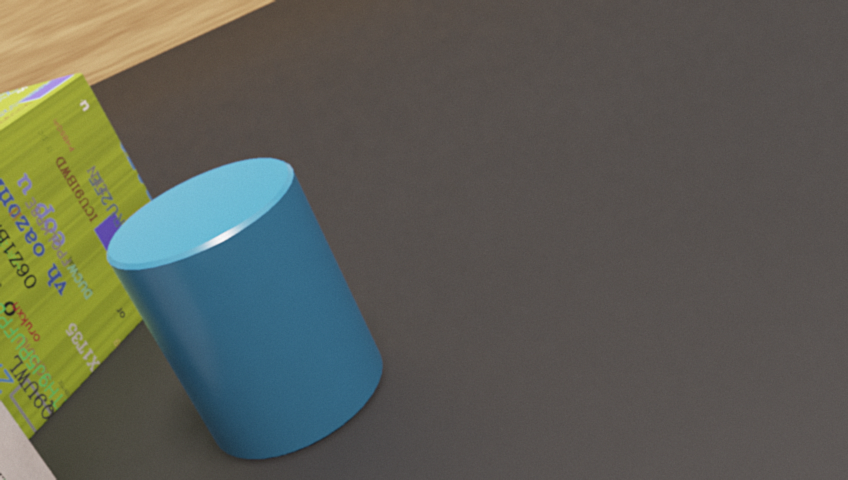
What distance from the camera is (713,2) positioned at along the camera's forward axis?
0.484 metres

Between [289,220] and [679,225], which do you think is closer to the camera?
[289,220]

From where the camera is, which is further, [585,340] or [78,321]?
[78,321]

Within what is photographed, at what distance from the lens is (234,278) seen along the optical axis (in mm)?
266

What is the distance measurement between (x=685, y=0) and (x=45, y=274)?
12.93 inches

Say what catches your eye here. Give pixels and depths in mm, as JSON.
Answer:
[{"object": "cylinder", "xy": [249, 308], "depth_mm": 270}]

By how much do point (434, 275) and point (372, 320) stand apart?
28 millimetres

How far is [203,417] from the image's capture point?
29.8 centimetres

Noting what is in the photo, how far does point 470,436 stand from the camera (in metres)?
0.269

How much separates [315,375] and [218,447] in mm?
48

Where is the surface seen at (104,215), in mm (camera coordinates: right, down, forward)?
(-126, -10, 396)

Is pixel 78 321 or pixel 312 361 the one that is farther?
pixel 78 321

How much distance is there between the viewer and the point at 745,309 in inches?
10.76

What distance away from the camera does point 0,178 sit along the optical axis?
0.356m

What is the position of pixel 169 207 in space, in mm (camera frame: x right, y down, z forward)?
(-75, -10, 295)

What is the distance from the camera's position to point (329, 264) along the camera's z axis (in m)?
0.291

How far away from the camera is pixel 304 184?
47.4 cm

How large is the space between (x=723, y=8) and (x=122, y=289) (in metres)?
0.301
